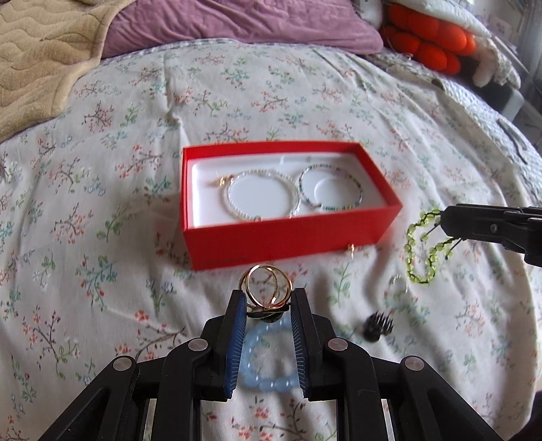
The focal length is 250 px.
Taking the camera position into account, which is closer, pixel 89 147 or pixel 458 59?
pixel 89 147

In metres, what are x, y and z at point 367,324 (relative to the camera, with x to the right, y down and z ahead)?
(0.083, 0.082, 0.199)

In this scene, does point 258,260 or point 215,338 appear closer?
point 215,338

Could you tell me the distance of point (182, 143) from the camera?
0.918 feet

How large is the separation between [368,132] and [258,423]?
1.284 ft

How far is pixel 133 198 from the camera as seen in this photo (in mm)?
227

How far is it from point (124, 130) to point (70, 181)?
11.0 centimetres

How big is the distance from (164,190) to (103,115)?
0.20m

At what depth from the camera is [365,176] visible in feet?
0.79

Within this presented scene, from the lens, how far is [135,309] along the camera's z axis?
6.80 inches

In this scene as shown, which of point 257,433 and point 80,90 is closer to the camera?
point 257,433

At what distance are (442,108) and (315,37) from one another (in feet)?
1.26

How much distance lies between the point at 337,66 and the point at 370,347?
49.9 centimetres

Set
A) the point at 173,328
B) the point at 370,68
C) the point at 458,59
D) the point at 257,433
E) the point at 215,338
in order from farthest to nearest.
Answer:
1. the point at 458,59
2. the point at 370,68
3. the point at 173,328
4. the point at 257,433
5. the point at 215,338

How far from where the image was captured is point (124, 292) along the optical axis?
0.18 m

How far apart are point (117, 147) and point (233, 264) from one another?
217 millimetres

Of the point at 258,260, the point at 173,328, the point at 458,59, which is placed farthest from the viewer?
the point at 458,59

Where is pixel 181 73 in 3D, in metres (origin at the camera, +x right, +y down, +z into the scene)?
(-0.146, -0.248, 0.331)

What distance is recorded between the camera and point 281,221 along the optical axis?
0.17m

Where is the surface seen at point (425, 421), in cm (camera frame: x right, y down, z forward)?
(3.5, 4.4, 3.7)

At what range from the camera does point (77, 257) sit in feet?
0.61

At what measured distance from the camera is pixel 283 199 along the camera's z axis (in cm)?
21.6

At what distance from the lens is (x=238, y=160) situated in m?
0.23
